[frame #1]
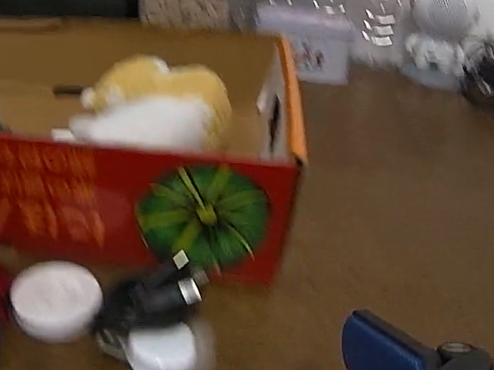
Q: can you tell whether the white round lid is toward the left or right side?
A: left
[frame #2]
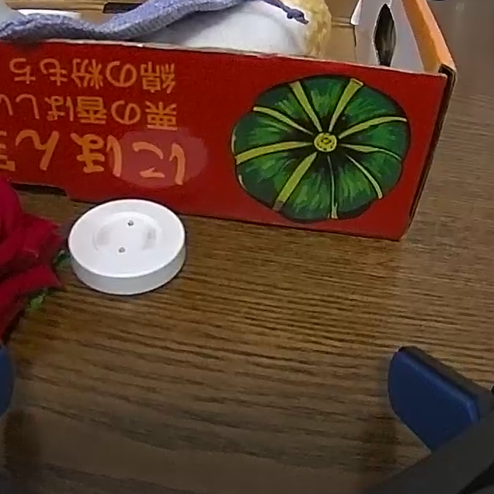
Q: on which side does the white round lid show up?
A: left
